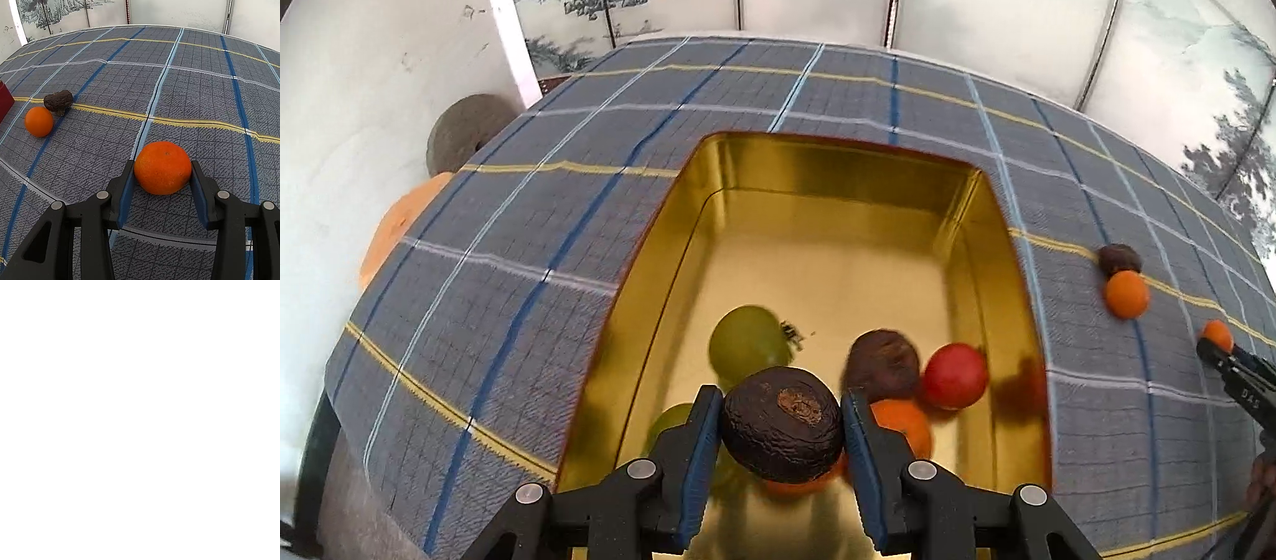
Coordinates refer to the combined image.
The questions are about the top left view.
<question>Of the orange at column 162, row 171 and the brown fruit at column 58, row 104, which one is farther from the camera?</question>
<answer>brown fruit</answer>
<question>In this image, is the orange at column 162, row 171 narrower than 2.8 cm? Answer yes or no.</question>
<answer>No.</answer>
<question>Taking depth into account, what's the distance between the brown fruit at column 58, row 104 and the orange at column 162, row 171? Use centimeters. No need to be exact.</question>
<answer>14</answer>
